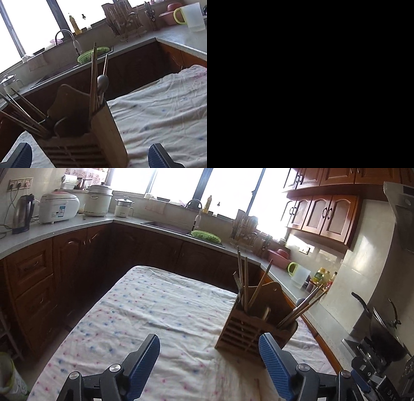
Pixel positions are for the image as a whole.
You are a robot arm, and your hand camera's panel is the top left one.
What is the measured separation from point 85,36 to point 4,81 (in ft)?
2.979

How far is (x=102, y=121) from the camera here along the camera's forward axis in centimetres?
26.3

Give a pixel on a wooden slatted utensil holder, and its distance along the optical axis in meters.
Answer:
(89, 143), 0.251 meters

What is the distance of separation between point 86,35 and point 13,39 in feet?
2.938

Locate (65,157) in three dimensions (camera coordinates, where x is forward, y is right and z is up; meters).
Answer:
(0.289, -0.065, -0.131)

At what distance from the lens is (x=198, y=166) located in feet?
0.733

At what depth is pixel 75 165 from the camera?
11.34 inches

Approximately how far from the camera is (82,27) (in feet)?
5.724

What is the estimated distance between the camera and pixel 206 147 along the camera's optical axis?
9.82 inches

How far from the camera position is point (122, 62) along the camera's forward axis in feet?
4.120

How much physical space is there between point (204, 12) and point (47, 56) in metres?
1.496

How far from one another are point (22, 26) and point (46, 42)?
0.352 metres

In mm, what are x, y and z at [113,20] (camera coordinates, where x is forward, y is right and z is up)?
(1541, 94, 577)

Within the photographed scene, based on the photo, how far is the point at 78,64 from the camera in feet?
4.866

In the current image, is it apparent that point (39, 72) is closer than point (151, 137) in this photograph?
No

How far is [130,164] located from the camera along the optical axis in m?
0.298

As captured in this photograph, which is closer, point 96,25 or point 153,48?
point 153,48

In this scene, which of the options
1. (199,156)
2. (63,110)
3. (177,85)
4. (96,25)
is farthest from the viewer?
(96,25)
